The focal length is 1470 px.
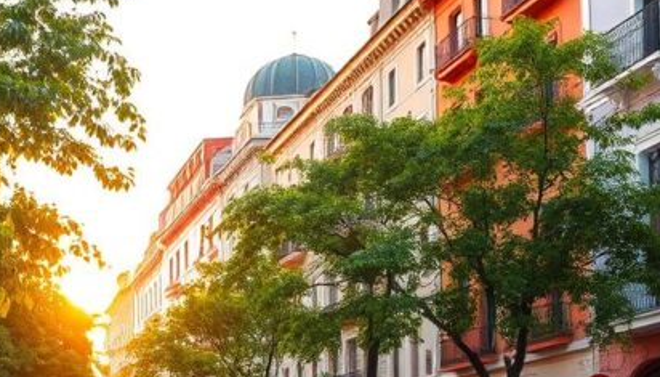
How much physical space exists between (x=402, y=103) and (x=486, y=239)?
2087 cm

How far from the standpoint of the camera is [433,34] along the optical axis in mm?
42970

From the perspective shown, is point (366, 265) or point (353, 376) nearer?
point (366, 265)

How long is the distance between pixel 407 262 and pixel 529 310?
242 cm

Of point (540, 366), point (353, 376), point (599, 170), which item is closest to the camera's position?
point (599, 170)

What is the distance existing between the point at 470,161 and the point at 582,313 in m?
8.54

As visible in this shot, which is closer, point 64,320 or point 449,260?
point 449,260

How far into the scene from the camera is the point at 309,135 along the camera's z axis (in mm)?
56437

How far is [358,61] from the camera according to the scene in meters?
49.1

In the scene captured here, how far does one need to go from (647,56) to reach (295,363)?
3180cm

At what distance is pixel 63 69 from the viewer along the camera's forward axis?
17.4 metres

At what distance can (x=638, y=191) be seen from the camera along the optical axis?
24383mm

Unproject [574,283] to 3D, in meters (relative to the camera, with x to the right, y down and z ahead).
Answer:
(4.00, 1.57, 24.63)

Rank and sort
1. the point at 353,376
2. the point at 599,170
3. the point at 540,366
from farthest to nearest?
1. the point at 353,376
2. the point at 540,366
3. the point at 599,170

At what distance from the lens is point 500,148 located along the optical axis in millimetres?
24588

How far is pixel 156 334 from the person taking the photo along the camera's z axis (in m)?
52.1

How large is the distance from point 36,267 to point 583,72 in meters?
10.3

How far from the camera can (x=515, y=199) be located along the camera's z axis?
24533 millimetres

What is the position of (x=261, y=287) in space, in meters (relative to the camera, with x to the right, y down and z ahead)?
(-1.53, 2.23, 33.04)

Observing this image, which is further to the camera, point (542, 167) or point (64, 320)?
point (64, 320)

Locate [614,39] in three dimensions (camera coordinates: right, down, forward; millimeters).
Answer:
(5744, -2999, 30886)

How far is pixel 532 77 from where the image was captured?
24.6 metres

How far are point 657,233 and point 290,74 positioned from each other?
49.8 metres
